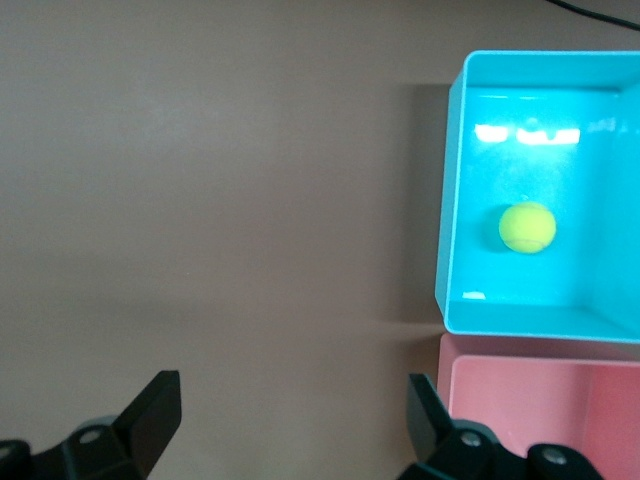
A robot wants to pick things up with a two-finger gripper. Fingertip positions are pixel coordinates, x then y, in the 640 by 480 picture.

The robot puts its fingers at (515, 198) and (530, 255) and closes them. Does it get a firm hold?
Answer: Yes

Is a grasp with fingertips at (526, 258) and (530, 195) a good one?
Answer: Yes

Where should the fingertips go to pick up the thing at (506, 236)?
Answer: [[513, 257], [533, 195]]

